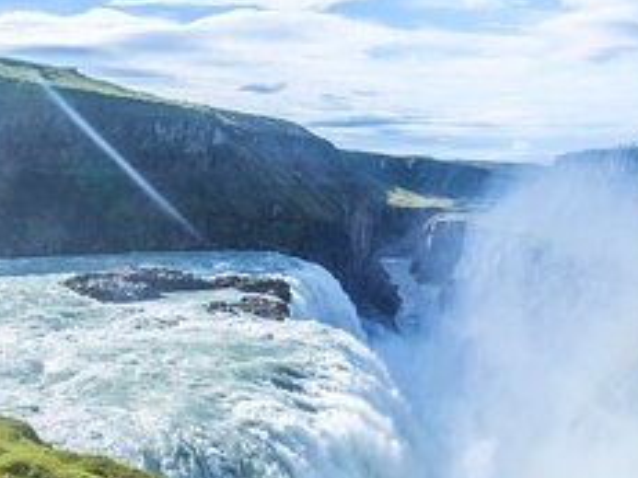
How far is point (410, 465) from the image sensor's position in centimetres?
4758

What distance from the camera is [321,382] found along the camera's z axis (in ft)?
169

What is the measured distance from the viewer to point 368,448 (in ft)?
146

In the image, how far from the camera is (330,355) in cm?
5872

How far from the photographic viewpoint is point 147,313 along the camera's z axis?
232 ft

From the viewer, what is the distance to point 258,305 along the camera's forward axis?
244 ft

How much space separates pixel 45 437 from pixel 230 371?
15995 mm

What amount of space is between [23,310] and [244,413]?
3457cm

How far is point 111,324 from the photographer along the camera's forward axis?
65168 millimetres

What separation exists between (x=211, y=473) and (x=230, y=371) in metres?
15.2

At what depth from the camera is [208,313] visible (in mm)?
71654

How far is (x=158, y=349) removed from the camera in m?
56.1

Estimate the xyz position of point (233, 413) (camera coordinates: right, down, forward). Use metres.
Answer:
(-4.36, 8.73, 42.07)

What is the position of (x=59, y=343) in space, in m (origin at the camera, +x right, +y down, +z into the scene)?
(-17.76, 7.22, 56.54)

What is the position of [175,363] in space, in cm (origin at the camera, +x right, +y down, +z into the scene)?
(-897, 775, 5194)

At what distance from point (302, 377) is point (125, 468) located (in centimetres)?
2315

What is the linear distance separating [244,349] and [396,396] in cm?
1125
